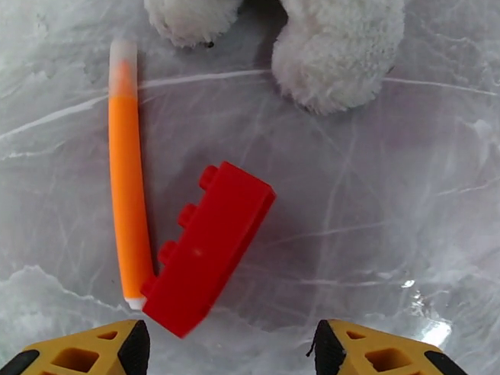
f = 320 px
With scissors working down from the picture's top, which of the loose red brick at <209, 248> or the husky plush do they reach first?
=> The husky plush
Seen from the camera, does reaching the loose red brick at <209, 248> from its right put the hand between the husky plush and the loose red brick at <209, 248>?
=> Yes
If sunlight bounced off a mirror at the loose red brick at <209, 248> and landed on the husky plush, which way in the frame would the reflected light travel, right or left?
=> Right
